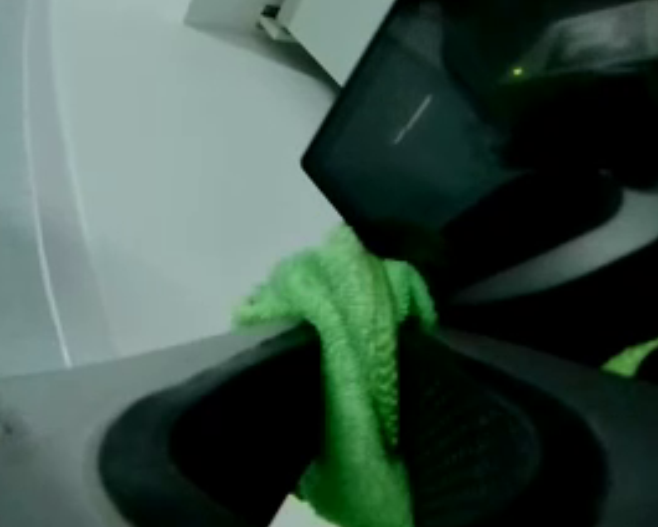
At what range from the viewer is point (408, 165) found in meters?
0.102

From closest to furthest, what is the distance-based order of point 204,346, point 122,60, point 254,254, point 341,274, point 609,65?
1. point 609,65
2. point 204,346
3. point 341,274
4. point 254,254
5. point 122,60

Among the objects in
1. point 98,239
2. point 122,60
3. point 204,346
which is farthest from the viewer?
point 122,60

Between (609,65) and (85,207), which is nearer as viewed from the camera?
(609,65)

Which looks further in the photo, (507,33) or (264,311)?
(264,311)

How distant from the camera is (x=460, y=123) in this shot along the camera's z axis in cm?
8.7

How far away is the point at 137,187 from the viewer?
1.155 feet

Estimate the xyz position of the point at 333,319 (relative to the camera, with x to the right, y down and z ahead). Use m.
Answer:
(0.001, 0.015, 0.108)

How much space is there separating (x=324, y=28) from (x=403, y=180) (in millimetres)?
562

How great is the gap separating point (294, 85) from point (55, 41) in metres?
0.389

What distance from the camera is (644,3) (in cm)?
4.9

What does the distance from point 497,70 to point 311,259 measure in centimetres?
7.7

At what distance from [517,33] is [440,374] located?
3.25 inches

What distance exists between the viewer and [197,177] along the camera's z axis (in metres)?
0.396

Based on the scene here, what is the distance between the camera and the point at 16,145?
1.103 feet

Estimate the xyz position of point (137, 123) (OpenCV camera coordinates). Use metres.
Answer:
(-0.226, -0.149, 0.393)

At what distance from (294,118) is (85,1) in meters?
0.416

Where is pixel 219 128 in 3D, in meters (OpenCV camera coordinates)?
(-0.146, -0.169, 0.460)

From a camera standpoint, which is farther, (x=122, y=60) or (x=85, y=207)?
(x=122, y=60)

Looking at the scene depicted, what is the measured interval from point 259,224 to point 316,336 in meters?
0.310

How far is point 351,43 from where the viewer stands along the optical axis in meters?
0.507

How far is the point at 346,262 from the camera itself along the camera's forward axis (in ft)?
0.376

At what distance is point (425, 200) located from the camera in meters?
0.101
